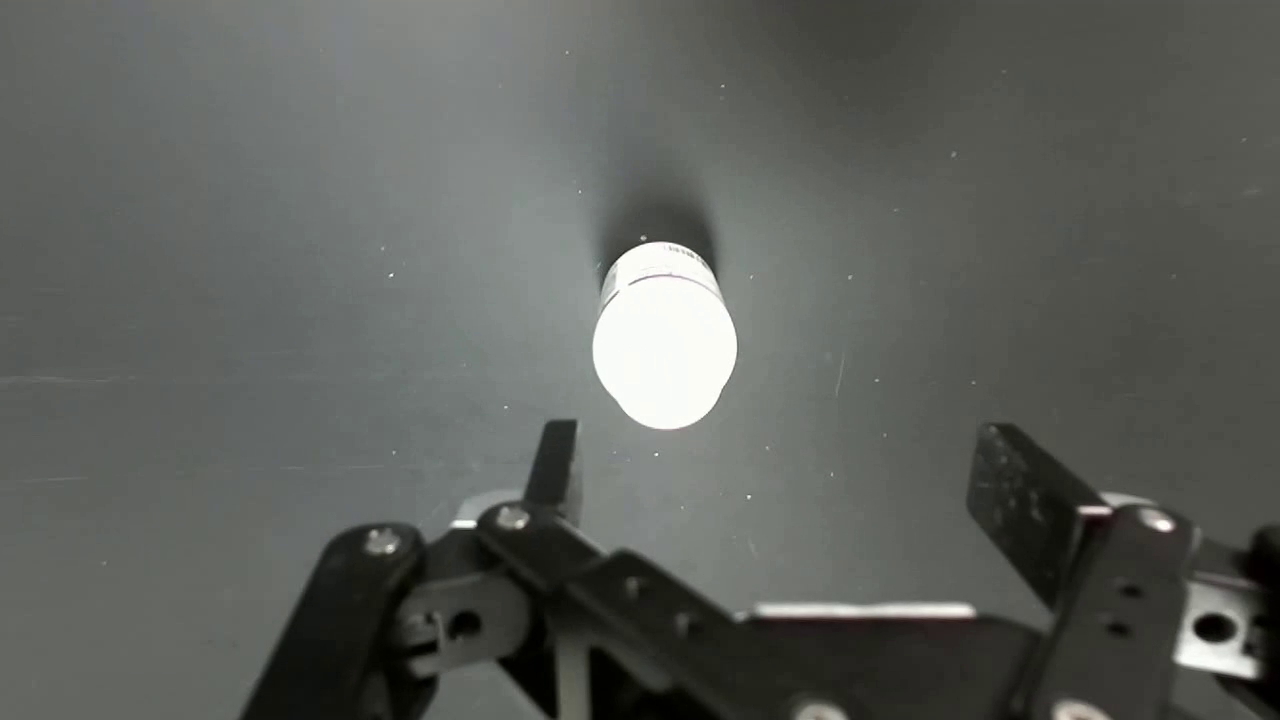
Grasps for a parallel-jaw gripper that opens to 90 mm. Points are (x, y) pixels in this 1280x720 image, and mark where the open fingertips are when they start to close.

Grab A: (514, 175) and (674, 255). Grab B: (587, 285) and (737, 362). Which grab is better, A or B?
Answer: B

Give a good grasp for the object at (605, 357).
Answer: [[567, 342], [754, 321]]

